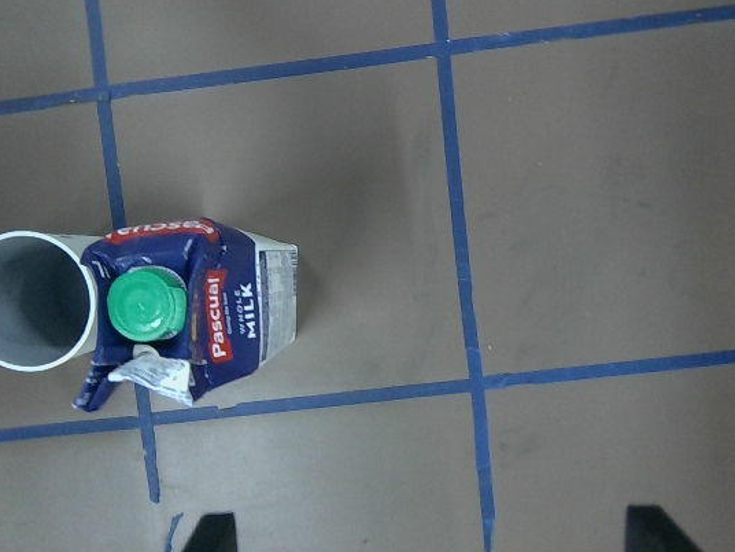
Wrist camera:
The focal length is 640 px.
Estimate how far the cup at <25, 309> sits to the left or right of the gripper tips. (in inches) 9.9 inches to the left
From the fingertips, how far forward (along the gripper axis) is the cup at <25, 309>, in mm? 270 millimetres
